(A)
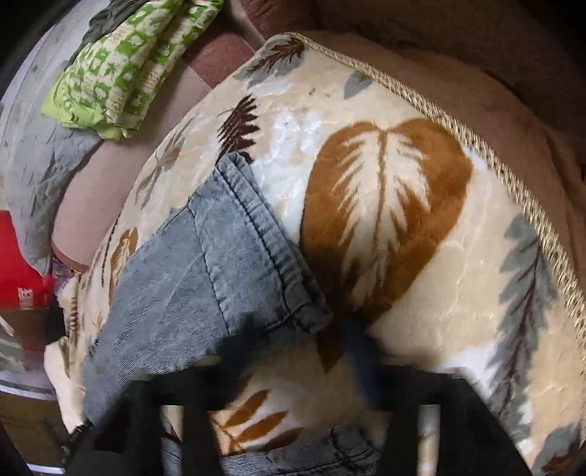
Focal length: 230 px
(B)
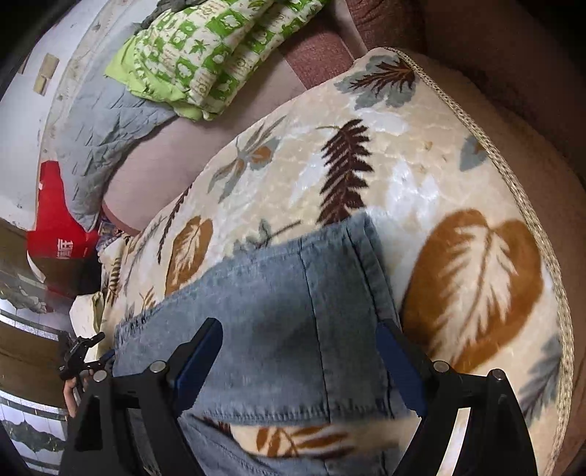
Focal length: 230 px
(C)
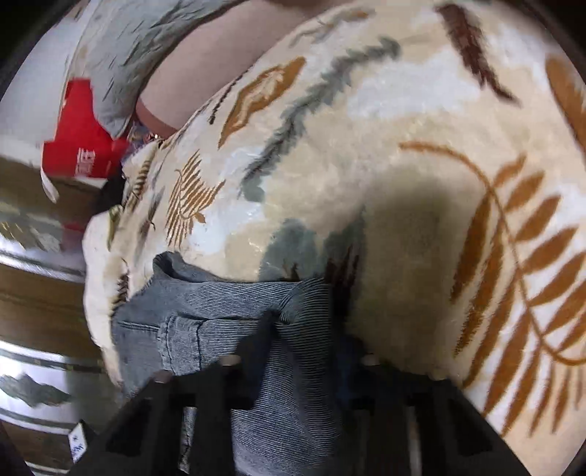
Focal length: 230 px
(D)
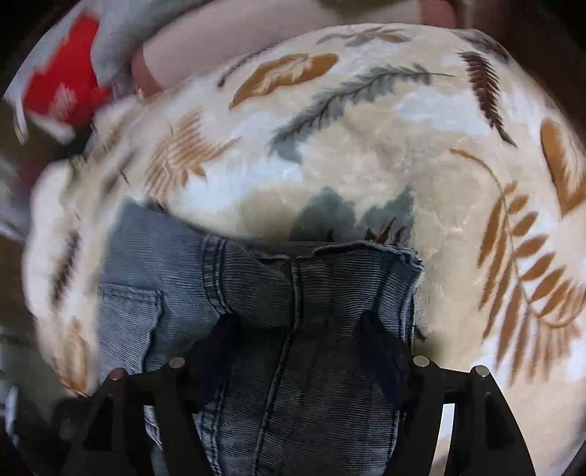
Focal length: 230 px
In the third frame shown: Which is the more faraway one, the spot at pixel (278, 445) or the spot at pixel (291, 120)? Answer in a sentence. Comparing the spot at pixel (291, 120) and the spot at pixel (278, 445), the more distant object is the spot at pixel (291, 120).
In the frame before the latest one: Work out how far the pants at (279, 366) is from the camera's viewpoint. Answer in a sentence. The pants at (279, 366) is at a depth of 10.8 cm.
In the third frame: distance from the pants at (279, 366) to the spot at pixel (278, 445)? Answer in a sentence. The pants at (279, 366) and the spot at pixel (278, 445) are 5.1 cm apart.
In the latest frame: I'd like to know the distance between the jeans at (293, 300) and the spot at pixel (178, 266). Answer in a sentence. A string stretched from the jeans at (293, 300) to the spot at pixel (178, 266) would measure 6.0 cm.
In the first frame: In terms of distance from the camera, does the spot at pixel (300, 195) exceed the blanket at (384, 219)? yes
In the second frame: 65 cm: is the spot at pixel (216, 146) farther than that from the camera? no
